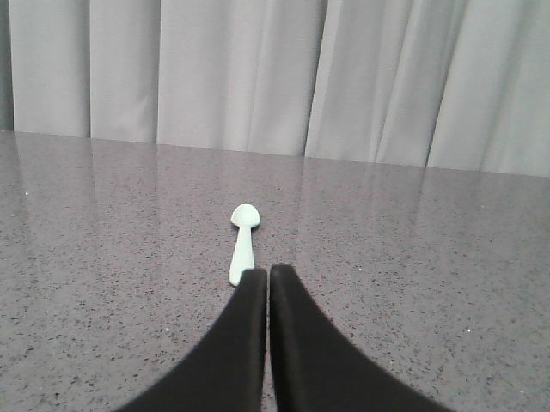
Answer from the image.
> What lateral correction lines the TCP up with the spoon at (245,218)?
Around 1.6 cm to the left.
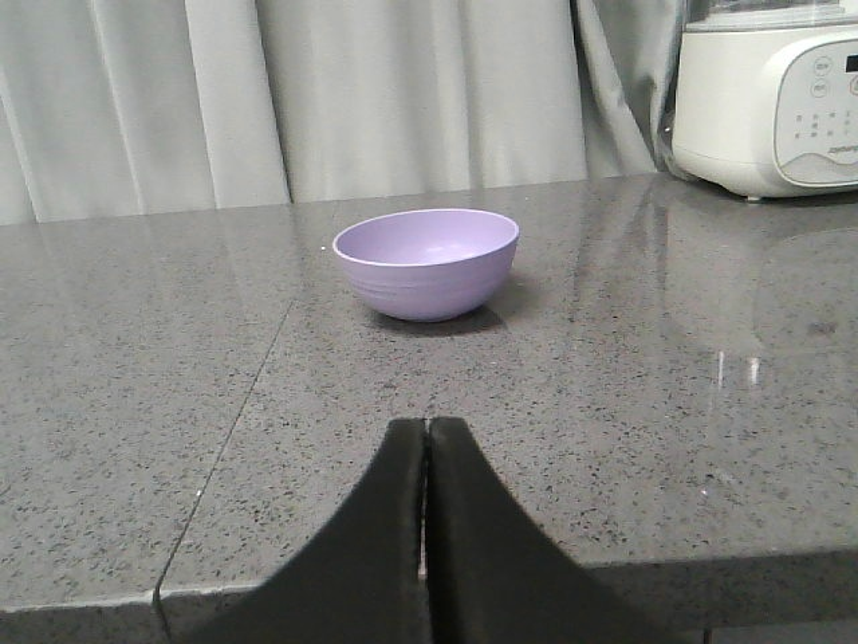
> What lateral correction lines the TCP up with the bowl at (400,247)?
Around 1.9 cm to the left.
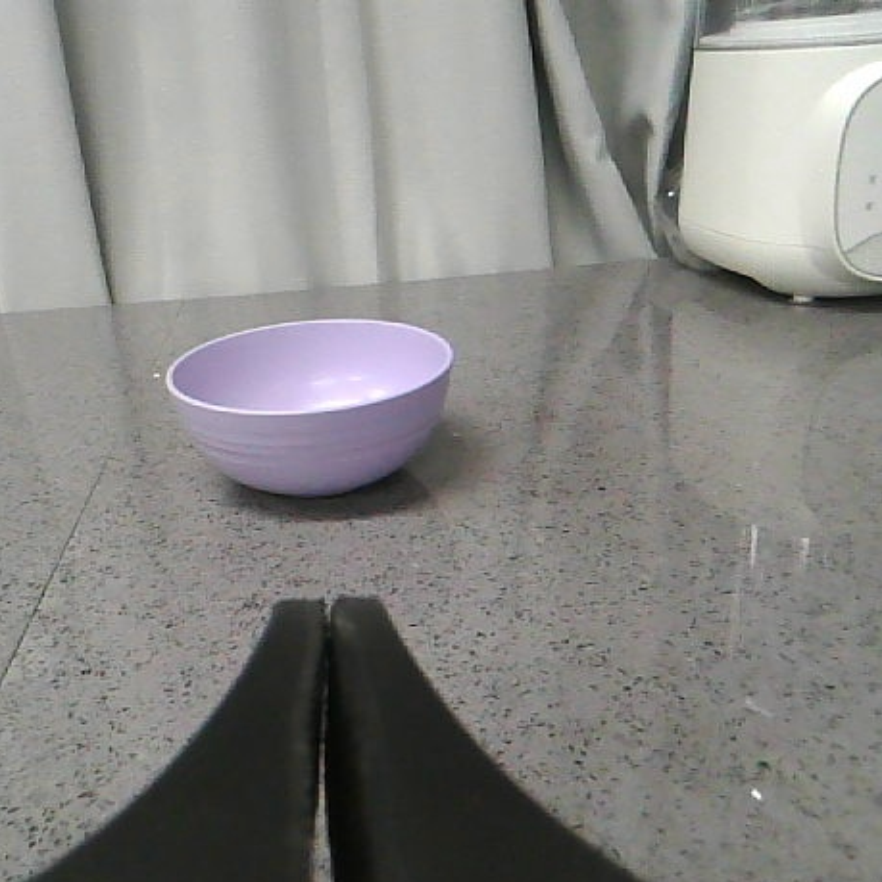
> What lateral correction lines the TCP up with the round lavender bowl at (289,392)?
Around 1.8 cm to the left.
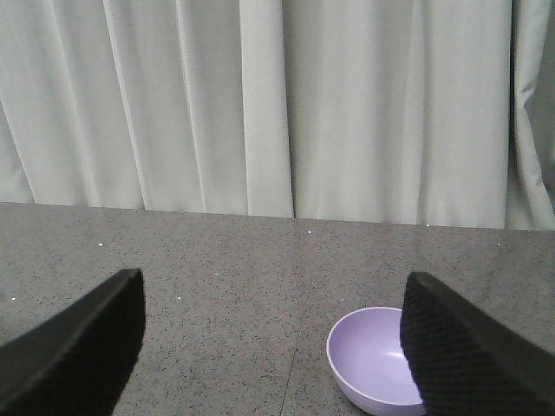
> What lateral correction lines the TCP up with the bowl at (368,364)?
Around 10.7 cm to the right.
